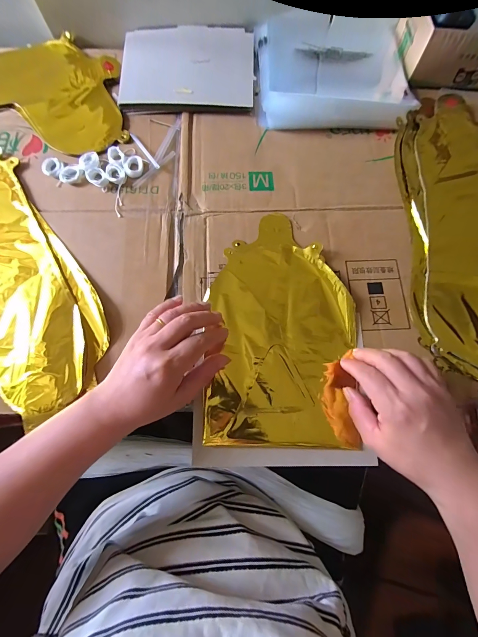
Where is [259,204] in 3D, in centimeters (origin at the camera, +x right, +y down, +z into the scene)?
(2.7, -15.3, 38.3)

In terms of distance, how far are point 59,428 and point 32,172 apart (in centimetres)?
36.0

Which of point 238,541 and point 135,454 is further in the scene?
point 135,454

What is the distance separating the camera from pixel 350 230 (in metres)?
0.372

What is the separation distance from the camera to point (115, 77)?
45.3 cm

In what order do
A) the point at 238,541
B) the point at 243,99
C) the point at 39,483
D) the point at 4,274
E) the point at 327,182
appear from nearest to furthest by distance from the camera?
1. the point at 39,483
2. the point at 238,541
3. the point at 4,274
4. the point at 327,182
5. the point at 243,99

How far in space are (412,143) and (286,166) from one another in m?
0.189

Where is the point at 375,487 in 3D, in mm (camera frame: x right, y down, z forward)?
(286, 355, 601)

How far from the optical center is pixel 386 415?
250 millimetres

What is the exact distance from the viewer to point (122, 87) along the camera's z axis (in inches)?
17.31

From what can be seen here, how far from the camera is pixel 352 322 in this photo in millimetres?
334

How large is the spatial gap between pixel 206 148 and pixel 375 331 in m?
0.343

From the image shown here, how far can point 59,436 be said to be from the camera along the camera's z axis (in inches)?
9.44

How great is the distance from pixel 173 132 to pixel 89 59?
0.207m

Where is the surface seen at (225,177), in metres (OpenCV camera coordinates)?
(-0.018, -0.195, 0.396)

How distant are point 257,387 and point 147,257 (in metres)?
0.209

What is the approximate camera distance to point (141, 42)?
46.3 centimetres

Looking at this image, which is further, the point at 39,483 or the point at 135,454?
the point at 135,454

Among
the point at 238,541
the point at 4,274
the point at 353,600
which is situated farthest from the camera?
the point at 353,600

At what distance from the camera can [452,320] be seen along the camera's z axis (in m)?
0.337

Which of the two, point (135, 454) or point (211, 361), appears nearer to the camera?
point (211, 361)

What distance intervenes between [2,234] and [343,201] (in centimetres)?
44.1

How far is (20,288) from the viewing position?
0.336 m
